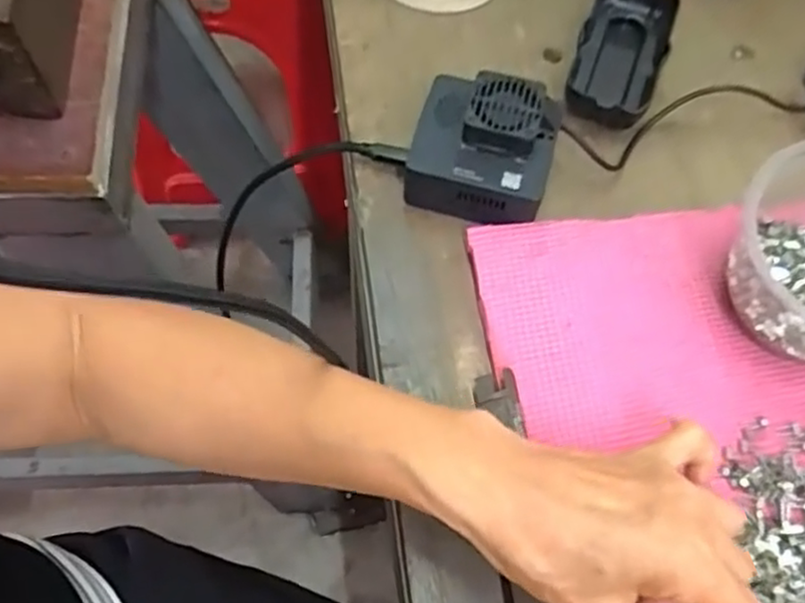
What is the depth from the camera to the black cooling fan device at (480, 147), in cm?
39.7
